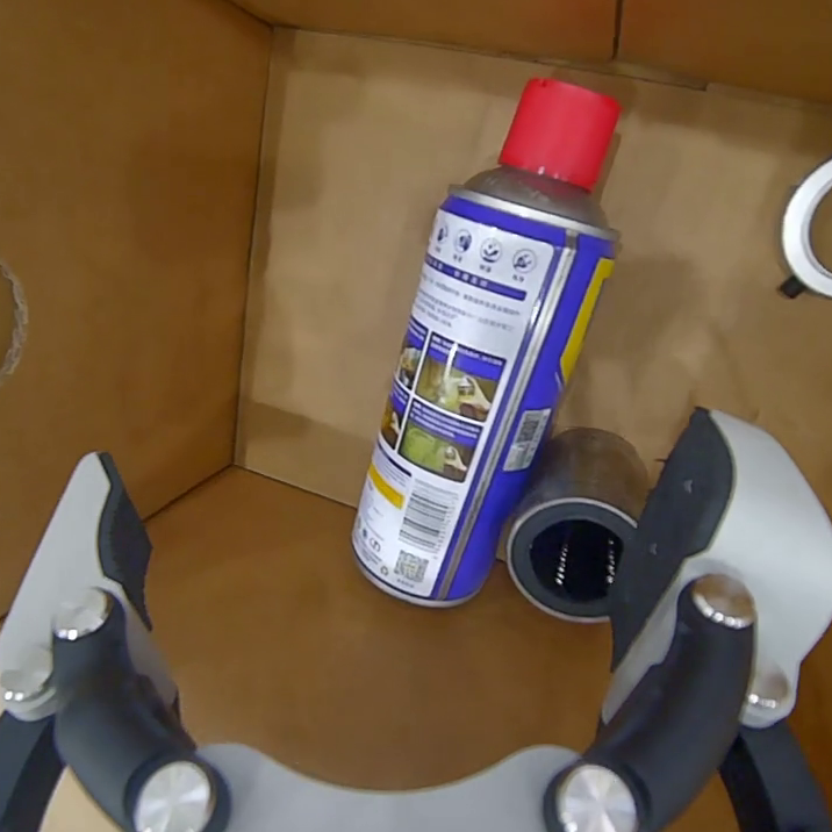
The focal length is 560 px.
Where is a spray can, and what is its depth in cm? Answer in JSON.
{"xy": [518, 256], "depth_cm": 16.9}
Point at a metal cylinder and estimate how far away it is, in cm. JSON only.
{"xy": [571, 529], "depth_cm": 20.7}
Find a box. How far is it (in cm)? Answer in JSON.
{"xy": [70, 145], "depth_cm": 16.1}
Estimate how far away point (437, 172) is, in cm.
22.8
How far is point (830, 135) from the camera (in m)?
0.179
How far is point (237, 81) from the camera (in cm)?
21.9
